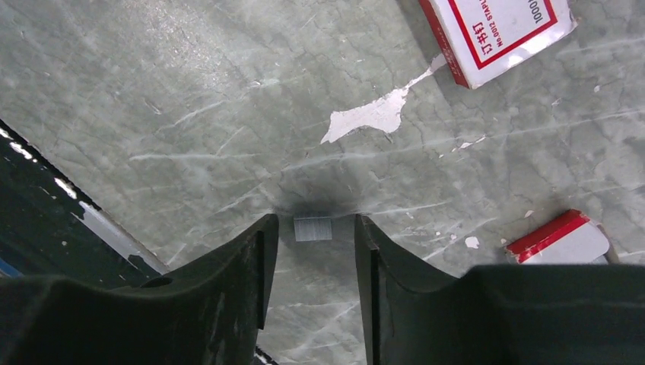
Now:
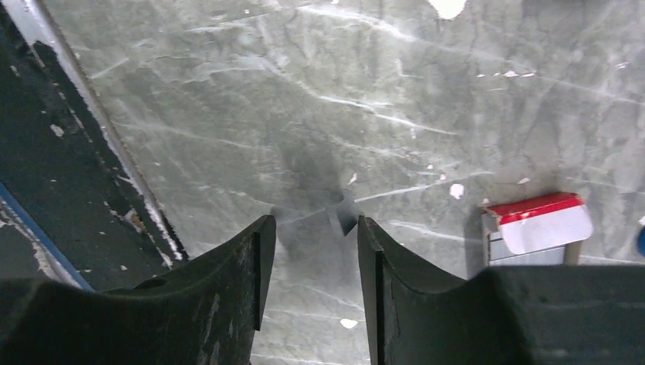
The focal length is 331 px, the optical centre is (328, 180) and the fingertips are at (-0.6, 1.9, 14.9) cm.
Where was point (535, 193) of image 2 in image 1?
[546, 219]
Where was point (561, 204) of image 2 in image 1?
[569, 226]
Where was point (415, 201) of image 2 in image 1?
[440, 263]
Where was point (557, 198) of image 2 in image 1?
[566, 219]
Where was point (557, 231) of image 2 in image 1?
[575, 253]
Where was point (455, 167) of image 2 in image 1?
[460, 226]
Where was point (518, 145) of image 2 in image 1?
[505, 190]
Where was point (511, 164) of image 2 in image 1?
[508, 206]
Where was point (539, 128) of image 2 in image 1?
[516, 171]
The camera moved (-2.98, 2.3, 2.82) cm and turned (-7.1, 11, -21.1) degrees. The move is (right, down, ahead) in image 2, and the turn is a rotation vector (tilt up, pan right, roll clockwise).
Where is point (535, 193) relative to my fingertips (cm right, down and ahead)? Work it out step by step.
Same point in image 1: (546, 219)
Lens distortion: small
Corrected for the turn = (546, 219) rotated by (7.1, -11, 21.1) degrees = (445, 234)
Shift in x = 445 − 535 = -90 px
Pixels from centre = 445 − 328 = 117 px
Depth = (focal length × move right − pixels from centre × move ahead) / shift = (331 × (-2.98) − 117 × 2.82) / (-90) = (-986.38 − 329.94) / (-90) = -1316.32 / (-90) = 14.6 cm
Right of the camera = (x − centre x) × depth / focal length = (535 − 328) × 14.6 / 331 = 9.1 cm
Down from the camera = (y − centre y) × depth / focal length = (193 − 180) × 14.6 / 331 = 0.6 cm
Offset = (right, down, depth) − fingertips = (9.1, 0.6, 14.6) − (-0.6, 1.9, 14.9) = (9.7, -1.3, -0.3) cm
Is that point where the fingertips would close? no
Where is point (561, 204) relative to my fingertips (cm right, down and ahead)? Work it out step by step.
Same point in image 1: (569, 226)
Lens distortion: small
Corrected for the turn = (569, 226) rotated by (7.1, -11, 21.1) degrees = (459, 245)
Shift in x = 459 − 561 = -102 px
Pixels from centre = 459 − 328 = 131 px
Depth = (focal length × move right − pixels from centre × move ahead) / shift = (331 × (-2.98) − 131 × 2.82) / (-102) = (-986.38 − 369.42) / (-102) = -1355.8 / (-102) = 13.3 cm
Right of the camera ≈ 9.5 cm
Down from the camera ≈ 0.9 cm
Offset = (right, down, depth) − fingertips = (9.5, 0.9, 13.3) − (-0.6, 1.9, 14.9) = (10.1, -1.0, -1.6) cm
Is that point where the fingertips would close? no
